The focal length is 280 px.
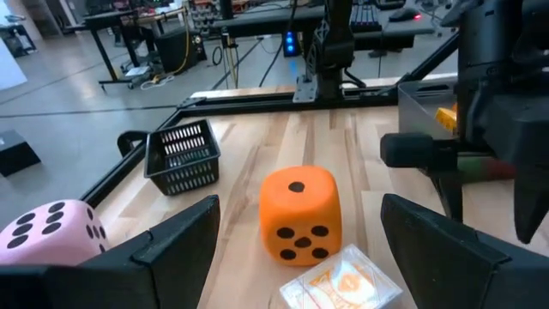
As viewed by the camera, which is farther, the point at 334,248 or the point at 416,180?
the point at 416,180

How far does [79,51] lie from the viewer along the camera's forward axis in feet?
18.811

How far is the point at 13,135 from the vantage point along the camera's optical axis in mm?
2612

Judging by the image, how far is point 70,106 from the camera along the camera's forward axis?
12.136 ft

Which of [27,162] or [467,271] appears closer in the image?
[467,271]

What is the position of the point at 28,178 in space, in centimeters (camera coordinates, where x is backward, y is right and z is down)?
(-228.3, -206.5, 18.2)

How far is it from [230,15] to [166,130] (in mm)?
793

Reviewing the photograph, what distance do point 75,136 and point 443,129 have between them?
345.6 centimetres

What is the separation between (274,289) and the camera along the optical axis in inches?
11.04

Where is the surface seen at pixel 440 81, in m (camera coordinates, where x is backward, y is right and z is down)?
(-0.499, 0.296, -0.137)

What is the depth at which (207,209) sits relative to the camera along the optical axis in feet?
0.300

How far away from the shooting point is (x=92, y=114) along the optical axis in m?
3.359

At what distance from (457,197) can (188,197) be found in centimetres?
34.8

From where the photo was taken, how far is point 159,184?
0.407m

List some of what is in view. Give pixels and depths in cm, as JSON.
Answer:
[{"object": "orange die", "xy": [300, 211], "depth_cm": 26.0}]

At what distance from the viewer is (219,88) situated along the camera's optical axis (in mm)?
3551

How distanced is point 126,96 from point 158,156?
12.672 ft

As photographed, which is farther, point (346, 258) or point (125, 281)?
point (346, 258)
